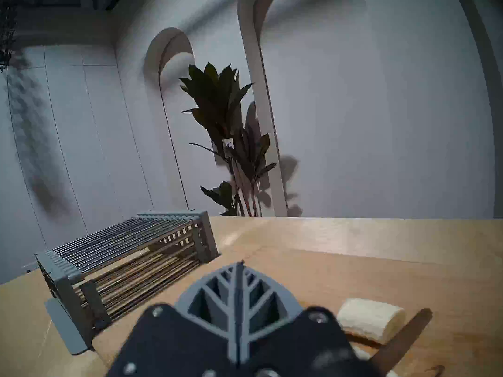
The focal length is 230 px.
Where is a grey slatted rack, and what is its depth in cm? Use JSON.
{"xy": [176, 247], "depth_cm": 34.4}
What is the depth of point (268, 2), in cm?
139.9
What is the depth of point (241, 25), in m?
1.41
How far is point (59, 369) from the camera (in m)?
0.19
